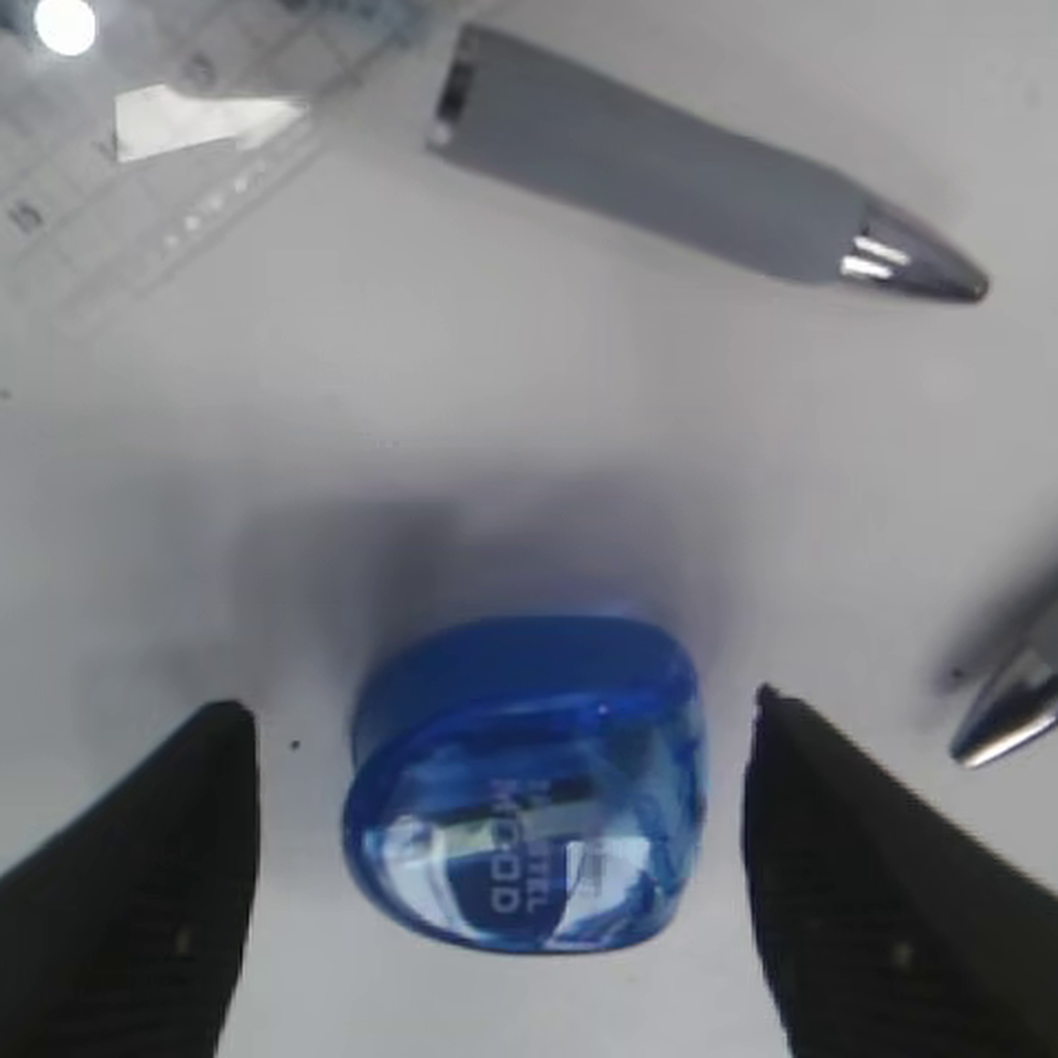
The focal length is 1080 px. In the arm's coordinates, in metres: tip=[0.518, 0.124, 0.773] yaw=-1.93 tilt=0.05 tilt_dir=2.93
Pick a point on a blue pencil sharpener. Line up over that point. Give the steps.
Blue pencil sharpener: at (523, 805)
Where the gripper would land: (505, 777)
Error right in the picture ≈ 0.002 m
Error up in the picture ≈ 0.002 m
Picture right, in the arm's axes = (cos(yaw), sin(yaw)) = (cos(-1.93), sin(-1.93)) = (-0.352, -0.936)
Picture up, in the arm's axes = (-sin(yaw), cos(yaw)) = (0.936, -0.352)
Move = error right × picture right + error up × picture up = 0.002 × (-0.352, -0.936) + 0.002 × (0.936, -0.352) = (0.001, -0.003) m
Target = tip + move = (0.518, 0.124) + (0.001, -0.003) = (0.519, 0.121) m
Length of the move = √(0.001² + (-0.003)²) = 0.003 m
Lined up already (within 0.02 m)? 0.003 < 0.02, so yes
